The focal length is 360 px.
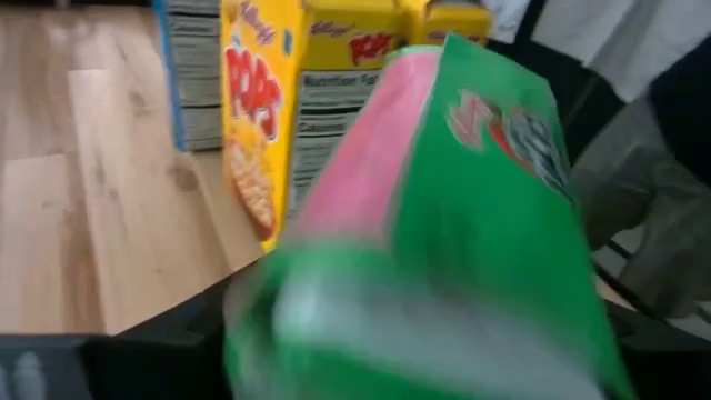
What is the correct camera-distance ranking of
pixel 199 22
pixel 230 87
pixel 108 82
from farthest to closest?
pixel 108 82 > pixel 199 22 > pixel 230 87

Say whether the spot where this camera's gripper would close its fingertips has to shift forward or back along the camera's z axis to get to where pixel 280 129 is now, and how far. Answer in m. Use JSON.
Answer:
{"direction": "forward", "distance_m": 0.025}

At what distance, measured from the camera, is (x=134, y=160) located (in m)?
0.29

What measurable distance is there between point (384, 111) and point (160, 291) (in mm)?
200

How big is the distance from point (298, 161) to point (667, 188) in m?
0.88

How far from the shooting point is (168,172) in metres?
0.28

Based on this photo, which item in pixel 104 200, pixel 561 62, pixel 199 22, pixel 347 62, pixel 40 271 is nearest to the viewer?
pixel 347 62

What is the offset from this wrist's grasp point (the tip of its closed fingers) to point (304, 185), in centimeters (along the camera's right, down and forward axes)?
(-3.2, -2.7, 4.3)

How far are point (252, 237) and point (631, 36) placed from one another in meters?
2.03

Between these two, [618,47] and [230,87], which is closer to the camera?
[230,87]

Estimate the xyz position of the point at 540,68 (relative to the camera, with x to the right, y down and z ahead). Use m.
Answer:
(0.996, -0.734, 1.947)

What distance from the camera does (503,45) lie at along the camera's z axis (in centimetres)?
206.3

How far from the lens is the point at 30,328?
0.18 meters

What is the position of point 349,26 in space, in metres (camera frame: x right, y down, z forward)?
(-0.003, -0.057, 0.116)

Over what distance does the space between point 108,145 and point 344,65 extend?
10.33 inches

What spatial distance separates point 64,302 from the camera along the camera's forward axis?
194mm

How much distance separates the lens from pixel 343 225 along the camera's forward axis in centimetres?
5.7

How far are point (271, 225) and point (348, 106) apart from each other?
67mm

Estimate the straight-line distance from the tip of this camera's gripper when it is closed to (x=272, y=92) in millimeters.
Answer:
75

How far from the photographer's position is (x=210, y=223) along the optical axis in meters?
0.25

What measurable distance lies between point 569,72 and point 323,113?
2131 millimetres

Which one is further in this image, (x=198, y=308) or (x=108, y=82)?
(x=108, y=82)

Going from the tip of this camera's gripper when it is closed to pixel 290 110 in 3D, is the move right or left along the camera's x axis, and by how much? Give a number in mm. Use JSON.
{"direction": "left", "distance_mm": 34}

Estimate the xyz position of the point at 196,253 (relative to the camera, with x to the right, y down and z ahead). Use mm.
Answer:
(-106, 33, 234)

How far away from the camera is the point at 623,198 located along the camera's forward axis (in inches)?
31.94

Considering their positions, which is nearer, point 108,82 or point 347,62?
point 347,62

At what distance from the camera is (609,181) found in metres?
0.82
